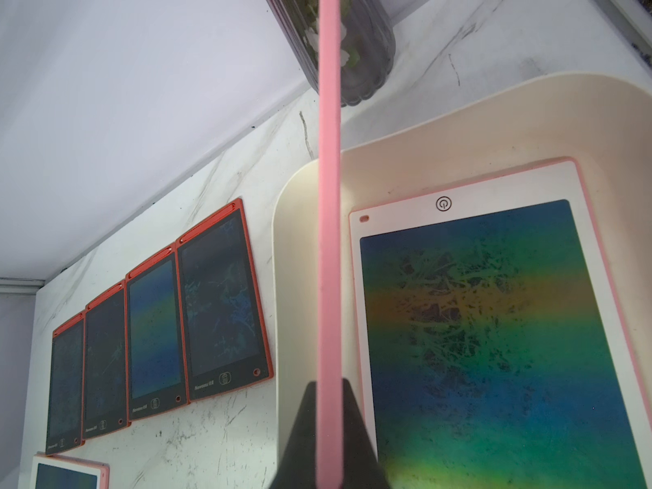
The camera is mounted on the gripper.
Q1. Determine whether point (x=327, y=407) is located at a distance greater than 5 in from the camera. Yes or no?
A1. no

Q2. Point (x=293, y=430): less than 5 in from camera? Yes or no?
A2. yes

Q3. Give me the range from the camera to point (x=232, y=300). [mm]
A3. 361 mm

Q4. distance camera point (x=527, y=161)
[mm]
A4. 220 mm

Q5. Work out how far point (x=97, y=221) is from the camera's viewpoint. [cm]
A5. 55 cm

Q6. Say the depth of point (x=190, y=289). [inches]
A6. 16 in

